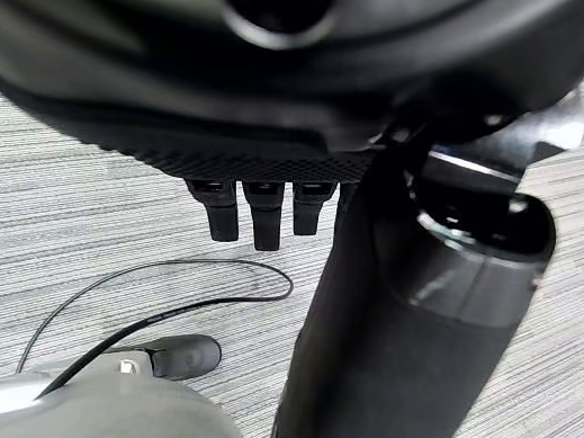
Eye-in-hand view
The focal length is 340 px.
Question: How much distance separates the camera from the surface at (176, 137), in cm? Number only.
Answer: 7.0

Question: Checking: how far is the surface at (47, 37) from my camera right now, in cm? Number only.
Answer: 5.1

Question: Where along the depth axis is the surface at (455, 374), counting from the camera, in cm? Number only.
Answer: 6.3

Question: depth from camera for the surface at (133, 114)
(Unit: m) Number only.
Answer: 0.063

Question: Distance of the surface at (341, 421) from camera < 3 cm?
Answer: No

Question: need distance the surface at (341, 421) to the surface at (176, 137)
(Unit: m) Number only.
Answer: 0.070

